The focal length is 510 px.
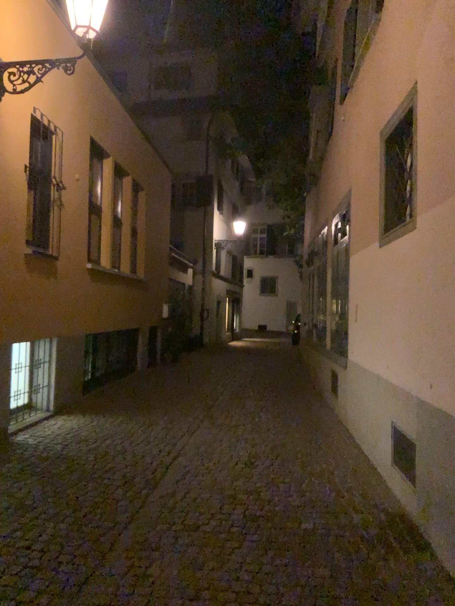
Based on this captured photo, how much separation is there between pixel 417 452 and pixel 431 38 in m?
2.83

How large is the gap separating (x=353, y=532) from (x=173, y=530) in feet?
3.97

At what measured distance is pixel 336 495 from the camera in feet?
13.3

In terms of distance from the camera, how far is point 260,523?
355cm

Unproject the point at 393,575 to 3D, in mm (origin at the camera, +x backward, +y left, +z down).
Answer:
(-2863, -941, 1575)

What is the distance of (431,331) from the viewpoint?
326 centimetres

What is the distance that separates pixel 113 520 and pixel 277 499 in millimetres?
1259

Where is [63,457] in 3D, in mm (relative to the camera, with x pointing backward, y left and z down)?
(-4812, 1542, 1523)

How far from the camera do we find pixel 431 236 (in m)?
3.32

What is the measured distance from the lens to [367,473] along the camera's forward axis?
15.0 feet

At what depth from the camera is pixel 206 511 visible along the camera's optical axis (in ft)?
12.3

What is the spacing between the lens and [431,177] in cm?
341

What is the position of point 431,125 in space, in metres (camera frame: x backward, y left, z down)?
(-3.43, -1.38, -1.16)

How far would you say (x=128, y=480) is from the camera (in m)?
4.34

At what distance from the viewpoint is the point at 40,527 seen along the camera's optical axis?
11.1 feet
